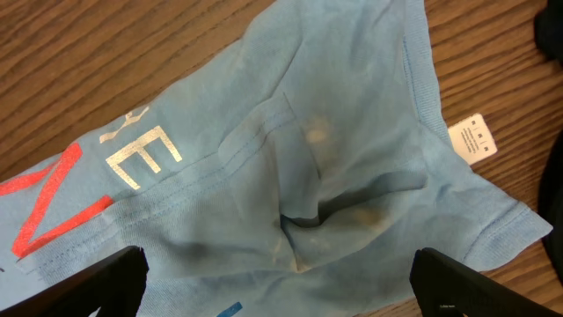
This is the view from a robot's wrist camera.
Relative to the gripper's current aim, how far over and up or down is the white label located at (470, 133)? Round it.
right: 11 cm; up: 1 cm
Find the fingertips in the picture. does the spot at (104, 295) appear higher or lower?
lower
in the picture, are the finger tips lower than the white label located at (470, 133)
yes
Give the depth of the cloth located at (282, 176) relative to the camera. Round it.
16 cm
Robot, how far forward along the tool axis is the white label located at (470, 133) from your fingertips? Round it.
9 cm
